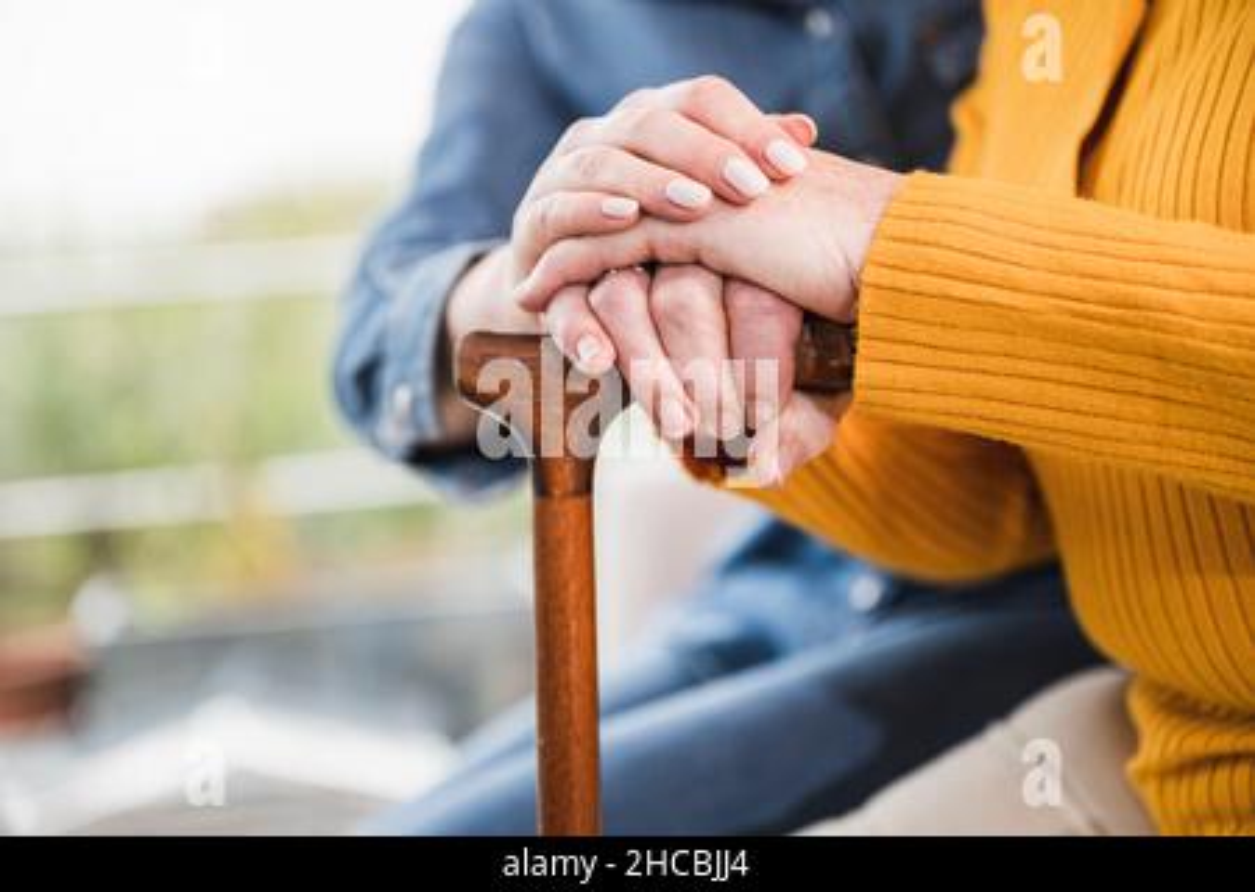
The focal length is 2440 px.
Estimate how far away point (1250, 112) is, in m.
0.852
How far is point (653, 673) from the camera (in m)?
1.241
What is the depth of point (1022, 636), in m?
1.154
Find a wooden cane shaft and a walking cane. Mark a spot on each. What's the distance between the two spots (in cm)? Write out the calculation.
Wooden cane shaft: at (564, 662), depth ≈ 83.2 cm
Walking cane: at (575, 536), depth ≈ 83.4 cm
Gap in the image plane ≈ 4.3 cm
Depth gap = 83.4 − 83.2 = 0.2 cm
Total distance = √(gap in the image plane² + depth gap²) = √(4.3² + 0.2²) = 4.3 cm
